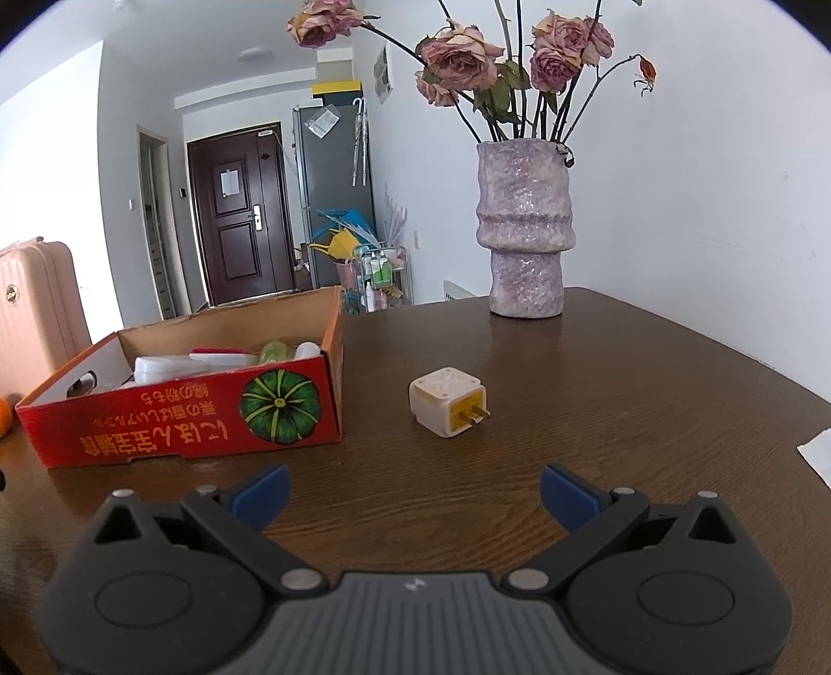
Which of the two, the mottled vase or the white cube-shaped plug adapter, is wider in reality?
Answer: The mottled vase.
Direction check: does moving the white cube-shaped plug adapter to the box at (258, 408) mean going left or right in the image?
Answer: Left.
To get to the box at (258, 408), which way along the depth axis does the mottled vase move, closer to the camera or farther from it?
Answer: Closer.
When the mottled vase is the comparison point, does the white cube-shaped plug adapter sit farther from the camera or closer to it?
Answer: Closer.
Quick one: in the image, is the box at (258, 408) right of the mottled vase or left of it?
Answer: Left.
Considering only the image's vertical axis, to reach the mottled vase, which way does the white cube-shaped plug adapter need to move?
Answer: Up.
To reach the mottled vase in this image, which way should the box at (258, 408) go vertically?
Answer: Up.
